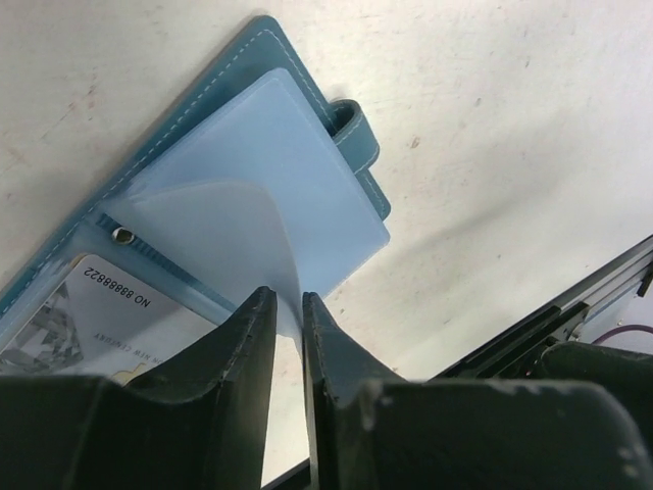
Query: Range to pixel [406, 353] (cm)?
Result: It's 29.3 centimetres away.
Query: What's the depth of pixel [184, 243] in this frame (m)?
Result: Maybe 0.136 metres.
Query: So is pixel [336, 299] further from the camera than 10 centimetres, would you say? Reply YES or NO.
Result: YES.
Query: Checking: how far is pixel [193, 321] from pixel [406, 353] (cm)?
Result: Roughly 17.3 centimetres.
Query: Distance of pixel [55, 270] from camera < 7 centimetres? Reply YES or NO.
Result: NO.
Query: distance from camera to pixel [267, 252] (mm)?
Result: I'd say 155 millimetres.
